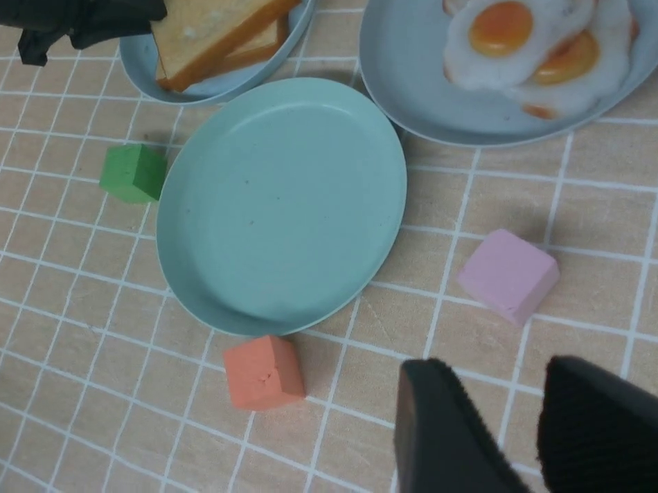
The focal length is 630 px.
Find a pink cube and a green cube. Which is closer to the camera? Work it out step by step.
Pink cube: pixel (508, 277), depth ~ 32.1 cm
Green cube: pixel (135, 166), depth ~ 47.5 cm
Depths: 32.1 < 47.5
Answer: pink cube
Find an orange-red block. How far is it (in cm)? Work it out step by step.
Position in the image: (264, 379)
Edges: (228, 381), (298, 365)
Size in pixels = sqrt((298 - 228)**2 + (381 - 365)**2) = 72 px
Physical size ~ 4.6 cm
Distance = focal length * physical size / size in pixels = 630 * 4.6 / 72 = 40.2 cm
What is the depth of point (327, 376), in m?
0.386
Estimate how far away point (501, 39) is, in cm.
37.6
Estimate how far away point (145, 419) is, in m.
0.440
